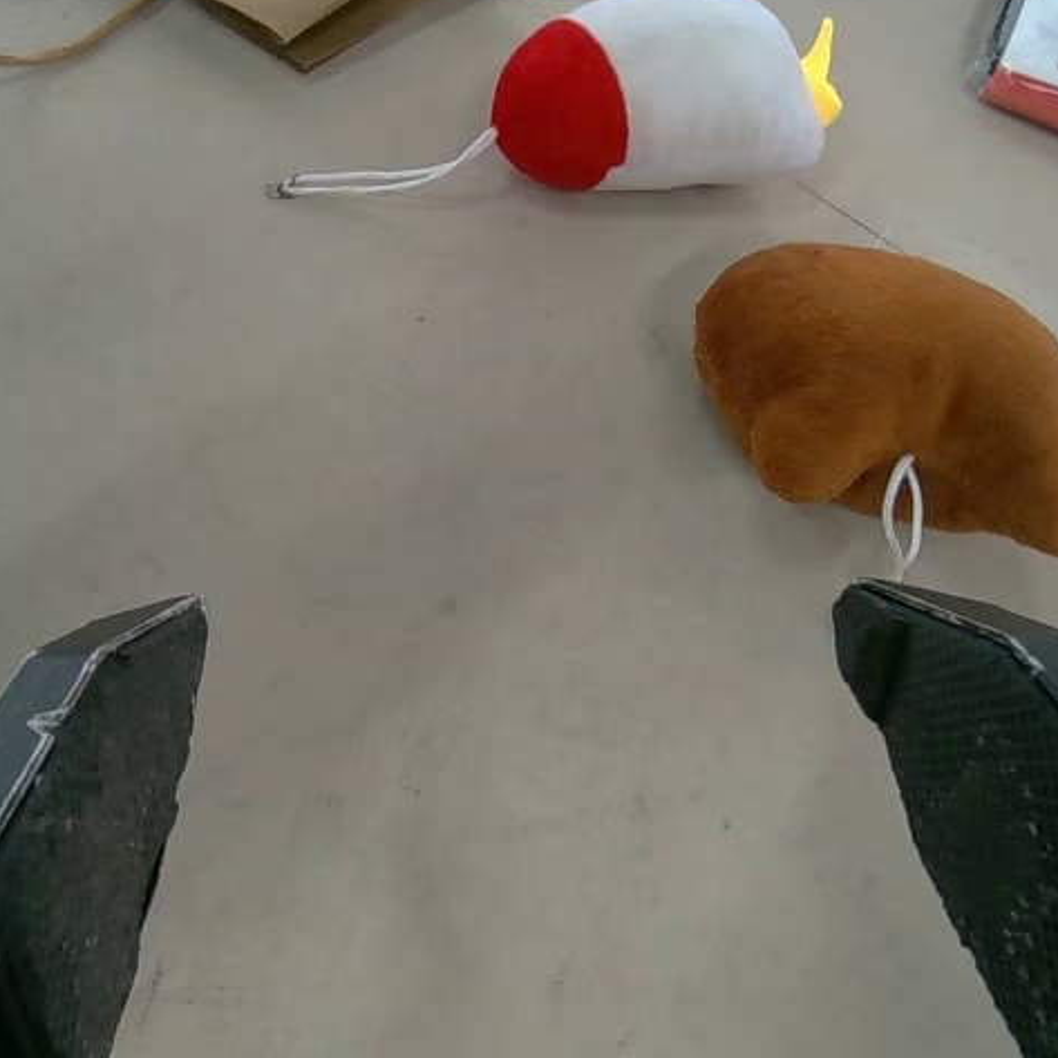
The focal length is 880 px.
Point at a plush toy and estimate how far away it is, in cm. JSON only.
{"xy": [663, 86], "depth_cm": 25.5}
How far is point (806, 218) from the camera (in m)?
0.30
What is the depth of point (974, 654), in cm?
7.8
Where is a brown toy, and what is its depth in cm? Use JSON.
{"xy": [846, 359], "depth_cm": 20.7}
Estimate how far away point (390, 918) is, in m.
0.17
